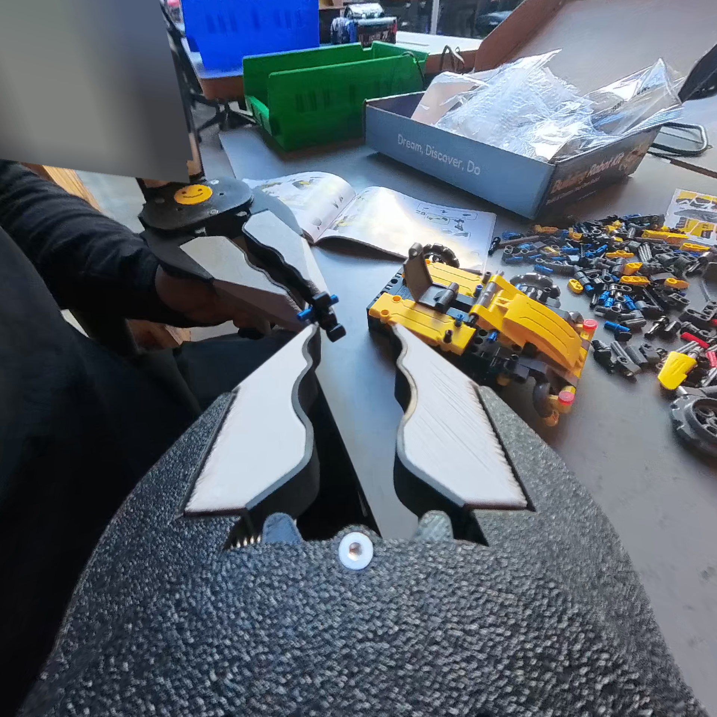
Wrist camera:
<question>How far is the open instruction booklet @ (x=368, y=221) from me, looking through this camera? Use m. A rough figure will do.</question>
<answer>The open instruction booklet @ (x=368, y=221) sits about 0.34 m away.</answer>
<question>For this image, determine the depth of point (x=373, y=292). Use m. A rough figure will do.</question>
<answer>Looks like 0.28 m.</answer>
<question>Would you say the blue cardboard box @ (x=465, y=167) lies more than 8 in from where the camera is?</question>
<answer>Yes.</answer>
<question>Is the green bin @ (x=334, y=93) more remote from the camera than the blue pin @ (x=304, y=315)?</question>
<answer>Yes.</answer>
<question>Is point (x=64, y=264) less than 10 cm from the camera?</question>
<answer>No.</answer>
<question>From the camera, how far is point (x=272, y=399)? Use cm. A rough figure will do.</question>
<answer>Depth: 9 cm.</answer>
